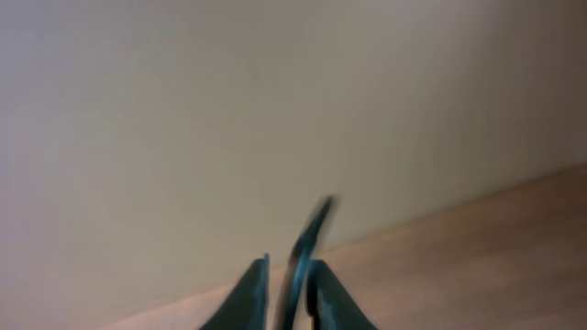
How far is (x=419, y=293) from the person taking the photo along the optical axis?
52.2cm

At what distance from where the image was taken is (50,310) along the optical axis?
635mm

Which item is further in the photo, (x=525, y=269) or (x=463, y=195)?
(x=463, y=195)

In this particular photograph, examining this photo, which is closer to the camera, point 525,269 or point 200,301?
point 525,269

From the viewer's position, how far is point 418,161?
0.58 meters

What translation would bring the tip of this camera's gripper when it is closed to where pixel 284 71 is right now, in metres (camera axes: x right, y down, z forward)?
(-0.009, -0.179, 0.364)

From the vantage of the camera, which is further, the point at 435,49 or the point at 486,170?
the point at 486,170

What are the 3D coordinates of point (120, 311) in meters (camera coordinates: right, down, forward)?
(-0.387, 0.335, 0.670)

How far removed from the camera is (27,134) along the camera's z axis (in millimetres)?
446

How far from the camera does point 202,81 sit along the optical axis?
448 millimetres

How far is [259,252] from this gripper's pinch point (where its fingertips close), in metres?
0.57

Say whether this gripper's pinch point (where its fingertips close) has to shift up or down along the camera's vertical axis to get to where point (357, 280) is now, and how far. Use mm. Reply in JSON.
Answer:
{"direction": "down", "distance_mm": 193}

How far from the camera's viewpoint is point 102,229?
1.812 ft

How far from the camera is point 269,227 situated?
0.61 m

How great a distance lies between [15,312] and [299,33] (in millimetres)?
798

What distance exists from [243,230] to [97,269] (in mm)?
308

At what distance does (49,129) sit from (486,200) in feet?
2.73

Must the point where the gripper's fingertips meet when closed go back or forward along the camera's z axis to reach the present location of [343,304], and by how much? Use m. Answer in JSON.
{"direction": "back", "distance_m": 0.031}

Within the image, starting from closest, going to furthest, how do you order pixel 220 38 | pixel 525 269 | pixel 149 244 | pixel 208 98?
pixel 220 38 < pixel 208 98 < pixel 525 269 < pixel 149 244

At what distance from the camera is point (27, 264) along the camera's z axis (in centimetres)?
56.6

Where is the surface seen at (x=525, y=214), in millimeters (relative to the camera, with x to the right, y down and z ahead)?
(470, 101, 589)

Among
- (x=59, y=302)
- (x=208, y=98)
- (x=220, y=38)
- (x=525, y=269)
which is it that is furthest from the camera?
(x=59, y=302)

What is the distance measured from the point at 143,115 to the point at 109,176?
131 mm

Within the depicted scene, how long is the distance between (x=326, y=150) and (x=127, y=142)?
33.5 centimetres

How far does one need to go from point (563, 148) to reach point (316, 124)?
54.1 centimetres

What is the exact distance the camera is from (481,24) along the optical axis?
46.4 centimetres

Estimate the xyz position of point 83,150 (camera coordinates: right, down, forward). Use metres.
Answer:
(-0.332, -0.022, 0.473)
